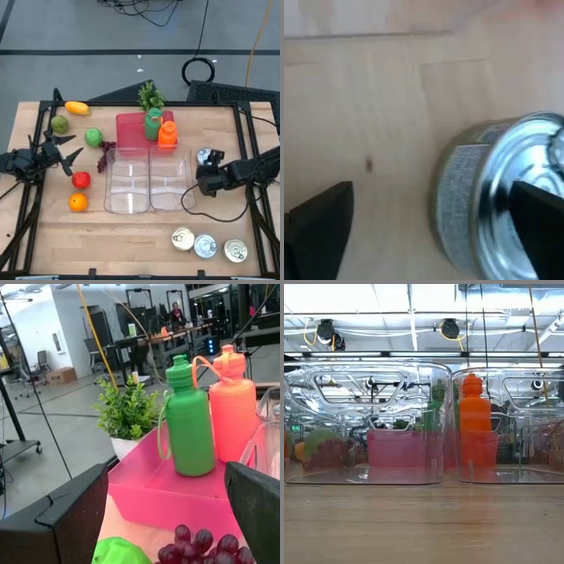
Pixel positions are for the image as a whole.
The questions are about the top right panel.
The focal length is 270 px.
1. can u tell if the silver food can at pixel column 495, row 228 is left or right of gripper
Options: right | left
right
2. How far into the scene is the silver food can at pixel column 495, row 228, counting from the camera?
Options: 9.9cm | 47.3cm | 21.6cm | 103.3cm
9.9cm
